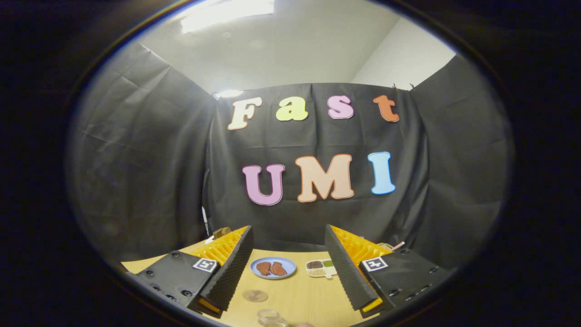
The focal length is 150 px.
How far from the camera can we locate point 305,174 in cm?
86.6

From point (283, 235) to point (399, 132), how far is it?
42.81 inches

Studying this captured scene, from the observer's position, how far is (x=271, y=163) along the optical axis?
920 mm

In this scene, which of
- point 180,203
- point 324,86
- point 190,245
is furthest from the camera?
point 324,86

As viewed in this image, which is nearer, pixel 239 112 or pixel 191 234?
pixel 191 234

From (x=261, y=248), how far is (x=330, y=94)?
1.334 metres

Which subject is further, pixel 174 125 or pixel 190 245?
pixel 174 125

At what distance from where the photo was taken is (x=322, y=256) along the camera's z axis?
62.8 centimetres

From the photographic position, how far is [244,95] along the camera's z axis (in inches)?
42.30

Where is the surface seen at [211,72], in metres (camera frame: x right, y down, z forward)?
(-0.957, -1.303, 1.164)

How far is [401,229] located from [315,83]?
4.302ft

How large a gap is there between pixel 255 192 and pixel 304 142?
0.474 m

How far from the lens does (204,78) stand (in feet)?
3.932

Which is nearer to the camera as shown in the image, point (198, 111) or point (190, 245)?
point (190, 245)

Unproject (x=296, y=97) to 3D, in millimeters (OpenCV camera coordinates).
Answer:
(23, -590, 949)

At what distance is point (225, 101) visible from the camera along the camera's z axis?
1.110 meters

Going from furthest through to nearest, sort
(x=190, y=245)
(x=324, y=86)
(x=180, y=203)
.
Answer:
(x=324, y=86) > (x=180, y=203) > (x=190, y=245)

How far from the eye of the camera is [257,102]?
101.9 centimetres

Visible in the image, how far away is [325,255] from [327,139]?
2.495ft

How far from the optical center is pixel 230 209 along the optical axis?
93.9 centimetres

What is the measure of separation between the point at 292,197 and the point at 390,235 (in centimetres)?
68.3

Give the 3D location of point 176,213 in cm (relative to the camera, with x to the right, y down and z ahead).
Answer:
(-72.1, 31.0, 66.2)

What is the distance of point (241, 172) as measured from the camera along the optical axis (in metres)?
0.963
